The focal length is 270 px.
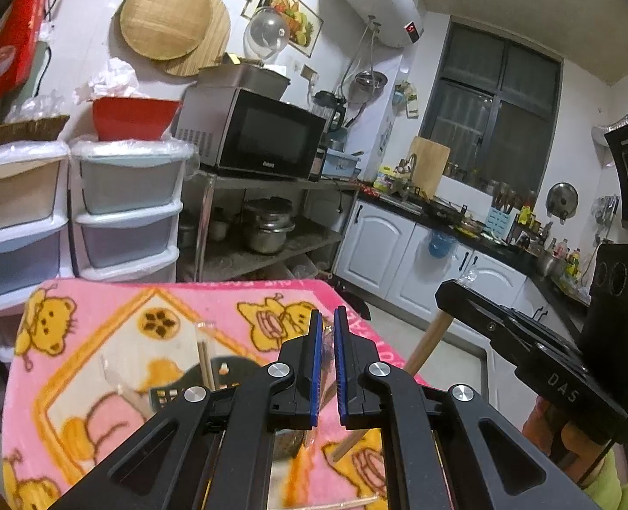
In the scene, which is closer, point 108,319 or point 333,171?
point 108,319

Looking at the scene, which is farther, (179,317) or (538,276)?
(538,276)

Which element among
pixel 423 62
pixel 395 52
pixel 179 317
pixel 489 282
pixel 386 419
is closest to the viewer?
pixel 386 419

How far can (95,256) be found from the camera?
54.7 cm

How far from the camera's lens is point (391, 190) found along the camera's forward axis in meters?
2.018

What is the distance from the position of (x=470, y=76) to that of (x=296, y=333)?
2529 millimetres

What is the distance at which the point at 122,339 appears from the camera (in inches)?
14.79

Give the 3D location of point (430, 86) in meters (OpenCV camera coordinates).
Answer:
(0.965, -1.421, 1.767)

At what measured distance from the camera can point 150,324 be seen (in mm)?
437

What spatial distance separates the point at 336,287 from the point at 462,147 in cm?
159.6

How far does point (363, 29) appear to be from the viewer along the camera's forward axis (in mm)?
1425

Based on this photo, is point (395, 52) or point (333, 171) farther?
point (395, 52)

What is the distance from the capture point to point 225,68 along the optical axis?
2.253 feet

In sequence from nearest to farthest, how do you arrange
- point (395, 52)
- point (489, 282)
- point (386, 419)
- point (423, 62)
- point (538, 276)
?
point (386, 419) → point (538, 276) → point (489, 282) → point (395, 52) → point (423, 62)

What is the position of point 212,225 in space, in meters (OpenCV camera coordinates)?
(-0.443, -0.127, 1.099)

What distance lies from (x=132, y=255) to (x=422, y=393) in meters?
0.810

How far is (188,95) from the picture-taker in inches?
31.13

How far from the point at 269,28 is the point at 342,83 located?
858mm

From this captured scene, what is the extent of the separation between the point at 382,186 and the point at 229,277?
1.540m

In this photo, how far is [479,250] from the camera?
139.8cm

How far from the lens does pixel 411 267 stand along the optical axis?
1650 mm

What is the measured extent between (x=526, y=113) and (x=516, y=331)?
255.5cm

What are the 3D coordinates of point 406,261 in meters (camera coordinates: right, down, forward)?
(0.600, 0.043, 1.657)
